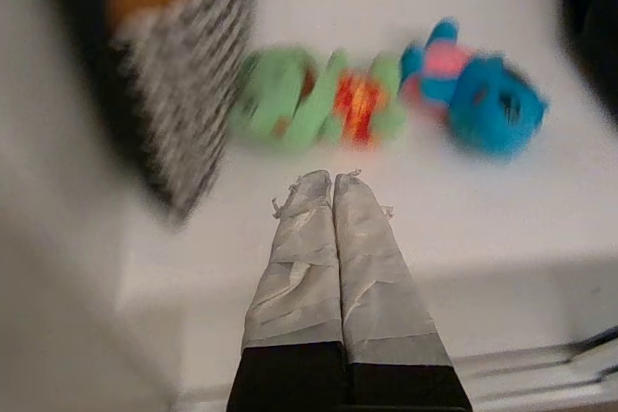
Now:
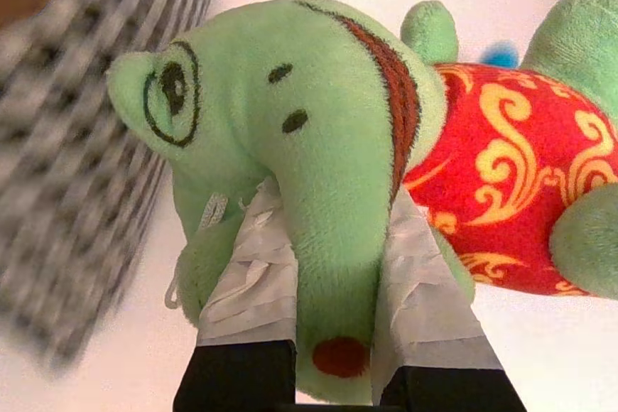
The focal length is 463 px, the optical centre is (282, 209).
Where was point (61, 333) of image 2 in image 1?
[181, 197]
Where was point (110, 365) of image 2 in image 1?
[206, 225]
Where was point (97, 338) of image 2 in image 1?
[197, 210]
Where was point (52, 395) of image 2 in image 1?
[173, 241]
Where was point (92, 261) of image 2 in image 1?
[200, 147]
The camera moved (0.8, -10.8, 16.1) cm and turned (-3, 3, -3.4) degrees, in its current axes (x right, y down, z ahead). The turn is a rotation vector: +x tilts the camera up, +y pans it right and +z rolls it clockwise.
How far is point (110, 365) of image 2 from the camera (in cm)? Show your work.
In image 1: (206, 225)
Lens distortion: small
Without the rotation = (206, 225) rotated by (3, -3, 3.4) degrees = (181, 195)
Shift in y = 195 - 365 = -170 px
Pixels from centre = 195 - 209 = -14 px
Depth = (focal length * move down - pixels from centre * move ahead) / shift = (463 * (-10.8) - (-14) * 16.1) / (-170) = (-5000.4 - (-225.4)) / (-170) = -4775 / (-170) = 28.1 cm
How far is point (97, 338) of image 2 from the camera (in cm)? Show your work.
In image 1: (197, 210)
Lens distortion: small
Without the rotation = (197, 210) rotated by (3, -3, 3.4) degrees = (172, 180)
Shift in y = 180 - 338 = -158 px
Pixels from centre = 180 - 209 = -29 px
Depth = (focal length * move down - pixels from centre * move ahead) / shift = (463 * (-10.8) - (-29) * 16.1) / (-158) = (-5000.4 - (-466.9)) / (-158) = -4533.5 / (-158) = 28.7 cm
